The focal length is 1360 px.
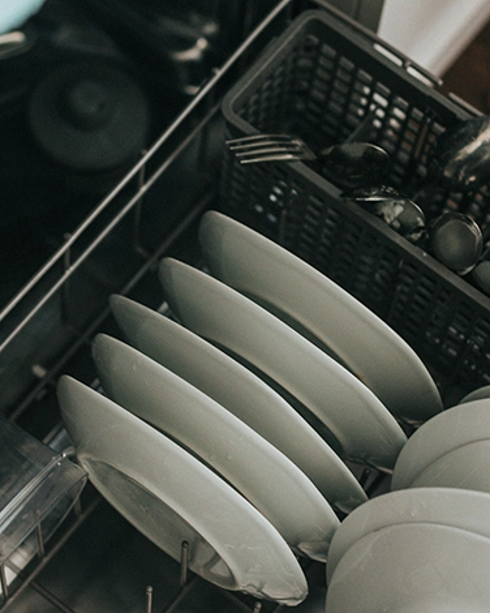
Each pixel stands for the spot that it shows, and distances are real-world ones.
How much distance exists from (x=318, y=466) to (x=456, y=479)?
87 mm

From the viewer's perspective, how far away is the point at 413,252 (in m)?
0.85

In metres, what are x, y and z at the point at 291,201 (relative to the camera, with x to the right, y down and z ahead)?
(0.03, -0.07, 0.90)

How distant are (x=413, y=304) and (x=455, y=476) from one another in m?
0.17

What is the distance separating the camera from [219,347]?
0.87 metres

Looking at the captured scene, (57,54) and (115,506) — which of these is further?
(57,54)

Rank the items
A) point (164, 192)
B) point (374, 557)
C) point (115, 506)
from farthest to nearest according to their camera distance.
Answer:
point (164, 192), point (115, 506), point (374, 557)

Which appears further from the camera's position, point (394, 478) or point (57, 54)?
point (57, 54)

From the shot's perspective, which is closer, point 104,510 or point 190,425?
point 190,425

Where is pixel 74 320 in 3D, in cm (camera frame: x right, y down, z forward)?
(-13, 1, 102)

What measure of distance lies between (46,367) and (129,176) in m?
0.19

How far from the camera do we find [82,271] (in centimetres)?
103

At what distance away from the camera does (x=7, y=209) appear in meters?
1.18

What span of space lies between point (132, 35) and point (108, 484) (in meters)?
0.49

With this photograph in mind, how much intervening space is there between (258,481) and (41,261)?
46 cm

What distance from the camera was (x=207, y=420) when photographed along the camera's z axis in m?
0.77

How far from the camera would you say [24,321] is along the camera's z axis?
2.63 feet

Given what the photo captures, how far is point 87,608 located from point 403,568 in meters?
0.26

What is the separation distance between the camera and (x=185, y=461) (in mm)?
753

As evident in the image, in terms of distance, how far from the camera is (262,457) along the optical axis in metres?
0.76

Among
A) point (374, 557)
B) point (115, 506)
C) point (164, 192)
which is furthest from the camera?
point (164, 192)

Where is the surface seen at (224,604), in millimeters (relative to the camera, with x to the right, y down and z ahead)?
(-13, 196, 899)

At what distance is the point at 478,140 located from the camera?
86 centimetres
